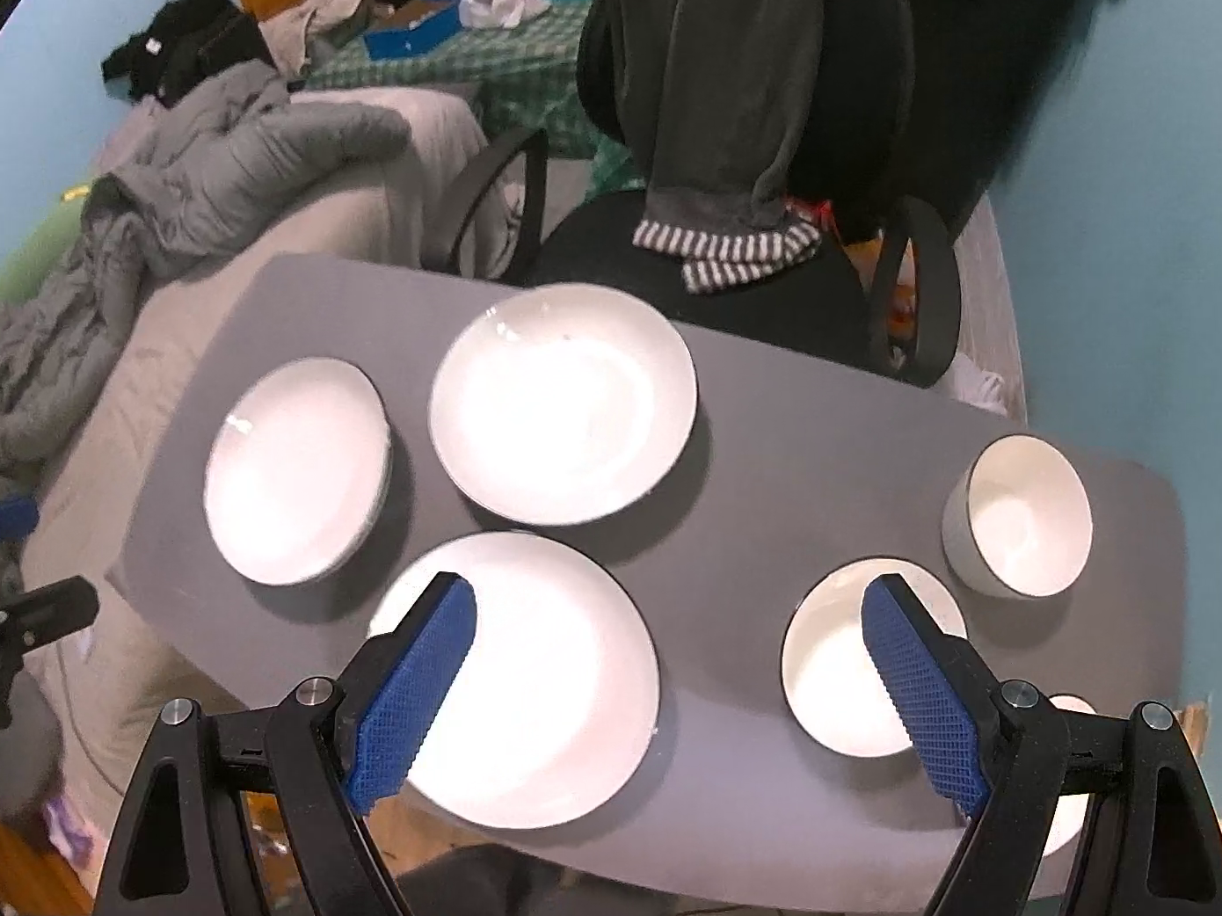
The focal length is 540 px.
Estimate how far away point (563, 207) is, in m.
1.292
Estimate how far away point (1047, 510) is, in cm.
30.2
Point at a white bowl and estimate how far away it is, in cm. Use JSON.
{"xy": [300, 458], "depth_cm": 32.9}
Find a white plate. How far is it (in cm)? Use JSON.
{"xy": [563, 403], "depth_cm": 35.4}
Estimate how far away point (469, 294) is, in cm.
40.6
